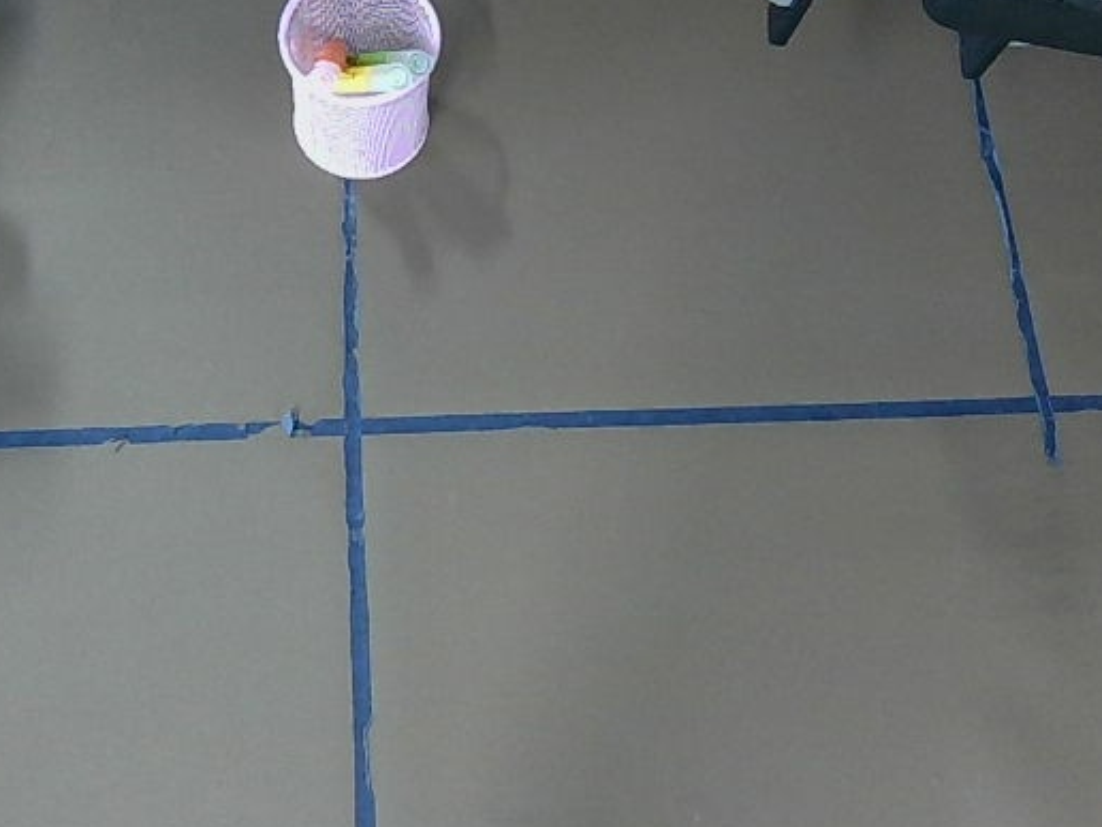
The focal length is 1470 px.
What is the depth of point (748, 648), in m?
0.79
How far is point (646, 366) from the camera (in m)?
0.86
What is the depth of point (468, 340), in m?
0.86
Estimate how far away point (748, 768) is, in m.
0.77
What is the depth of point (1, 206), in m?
0.88
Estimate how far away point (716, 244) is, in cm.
89.0
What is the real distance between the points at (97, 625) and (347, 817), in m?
0.17
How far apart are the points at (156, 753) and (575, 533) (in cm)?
24.9
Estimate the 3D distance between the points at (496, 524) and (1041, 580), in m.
0.30
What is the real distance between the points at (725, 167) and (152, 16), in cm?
37.4
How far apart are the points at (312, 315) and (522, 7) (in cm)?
25.1
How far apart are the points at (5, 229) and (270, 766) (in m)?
0.35
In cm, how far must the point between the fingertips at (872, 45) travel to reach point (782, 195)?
24.2
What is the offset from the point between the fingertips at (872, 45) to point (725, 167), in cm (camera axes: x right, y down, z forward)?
-2.3, 4.2, 24.0
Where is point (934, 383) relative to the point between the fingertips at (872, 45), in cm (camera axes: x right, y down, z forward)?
9.0, 17.1, 18.9
